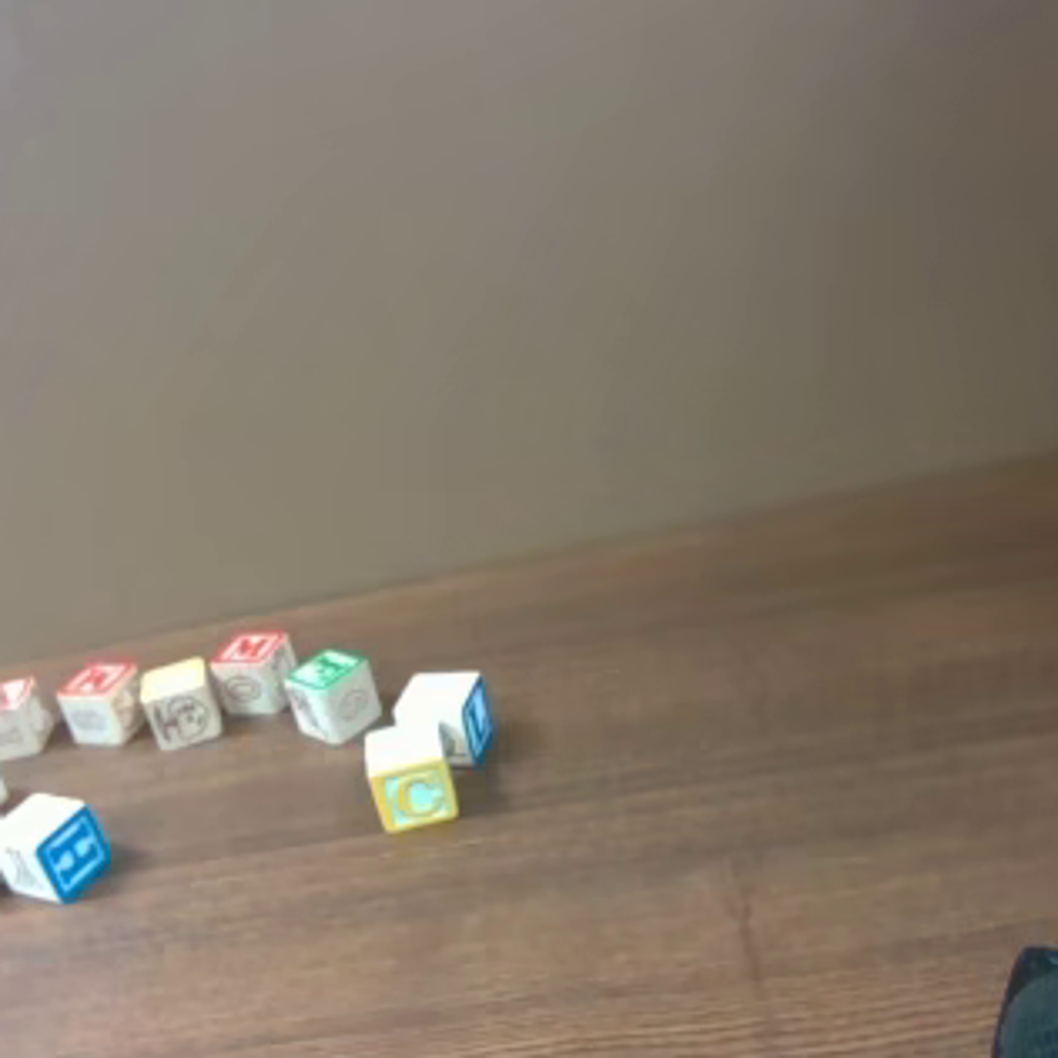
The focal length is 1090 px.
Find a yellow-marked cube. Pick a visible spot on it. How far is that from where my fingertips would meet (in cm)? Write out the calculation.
Where the fingertips would meet: pixel (472, 999), depth ≈ 9.5 cm
Yellow-marked cube: pixel (406, 765), depth ≈ 41.9 cm
Forward = object depth - fingertip depth = 41.9 - 9.5 = 32.4 cm
Right of the fingertips ≈ -2.6 cm
Down from the fingertips ≈ 2.9 cm
Straight-line distance = sqrt(forward^2 + right^2 + down^2) = sqrt(32.4^2 + (-2.6)^2 + 2.9^2) = 32.6 cm
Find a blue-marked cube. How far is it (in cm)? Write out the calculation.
Position in the image: (51, 848)
Edge pixels: (11, 884), (92, 814)
Size in pixels = sqrt((92 - 11)^2 + (884 - 814)^2) = 107 px
Real size ≈ 4.3 cm
Depth = focal length * real size / size in pixels = 1090 * 4.3 / 107 = 43.8 cm
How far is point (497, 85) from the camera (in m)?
0.52
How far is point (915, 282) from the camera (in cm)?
56.9
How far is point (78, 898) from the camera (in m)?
0.43
